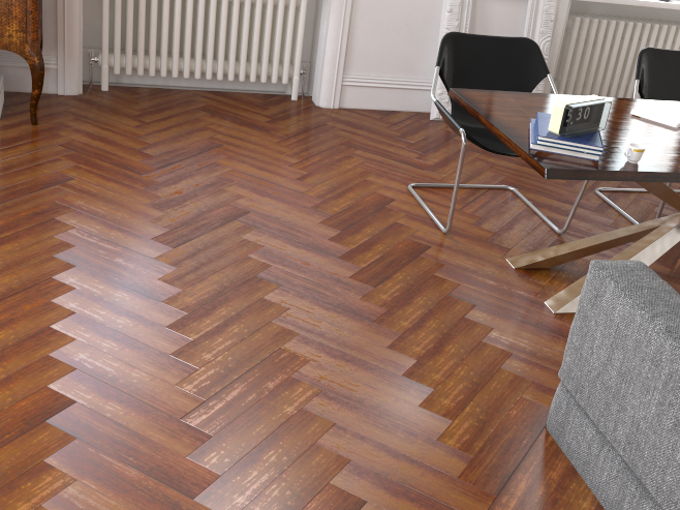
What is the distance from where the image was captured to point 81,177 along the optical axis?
15.1ft

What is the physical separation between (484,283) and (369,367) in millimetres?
959

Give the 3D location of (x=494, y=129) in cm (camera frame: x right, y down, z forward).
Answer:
(63, -51, 370)

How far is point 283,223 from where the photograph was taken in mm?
4434

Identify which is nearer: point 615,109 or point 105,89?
point 615,109

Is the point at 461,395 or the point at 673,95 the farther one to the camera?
the point at 673,95

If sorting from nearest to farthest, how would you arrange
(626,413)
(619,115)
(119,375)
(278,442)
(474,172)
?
(626,413) → (278,442) → (119,375) → (619,115) → (474,172)

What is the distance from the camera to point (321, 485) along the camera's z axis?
273 cm

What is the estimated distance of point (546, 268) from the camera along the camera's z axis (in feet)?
14.2

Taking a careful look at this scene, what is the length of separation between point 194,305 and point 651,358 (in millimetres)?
1785

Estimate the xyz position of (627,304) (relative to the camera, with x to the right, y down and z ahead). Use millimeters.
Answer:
(847, 146, 2672)

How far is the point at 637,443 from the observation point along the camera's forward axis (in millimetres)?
2626

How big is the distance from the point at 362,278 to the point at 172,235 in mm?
887

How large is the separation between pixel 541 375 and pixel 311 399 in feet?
3.01

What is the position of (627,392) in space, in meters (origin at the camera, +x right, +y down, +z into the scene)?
(0.85, 0.40, 2.67)

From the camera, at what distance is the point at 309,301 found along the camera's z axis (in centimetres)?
375

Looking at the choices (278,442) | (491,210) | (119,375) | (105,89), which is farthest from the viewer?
(105,89)

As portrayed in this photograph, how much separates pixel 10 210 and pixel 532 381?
2428 mm

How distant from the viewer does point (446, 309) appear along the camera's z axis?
3.83 metres

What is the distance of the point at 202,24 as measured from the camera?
5.91m

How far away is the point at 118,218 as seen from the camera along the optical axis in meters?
4.23

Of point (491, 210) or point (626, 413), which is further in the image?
point (491, 210)

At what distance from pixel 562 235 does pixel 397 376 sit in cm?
177
